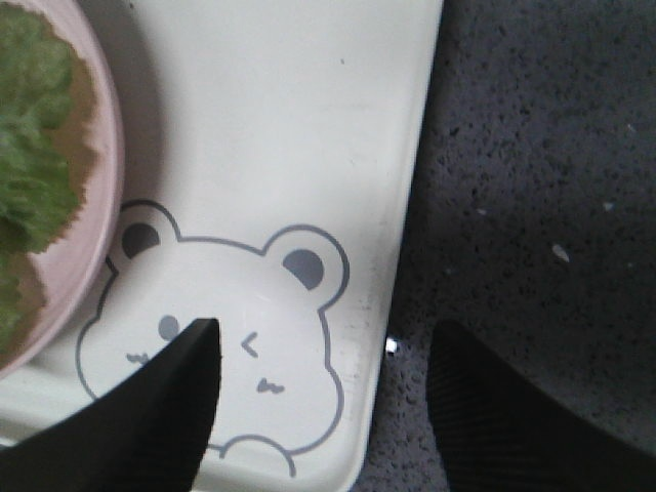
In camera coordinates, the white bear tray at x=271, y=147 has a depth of 19.9 cm.
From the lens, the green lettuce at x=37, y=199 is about 20.2 cm away.
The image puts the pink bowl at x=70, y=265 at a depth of 21.8 cm.
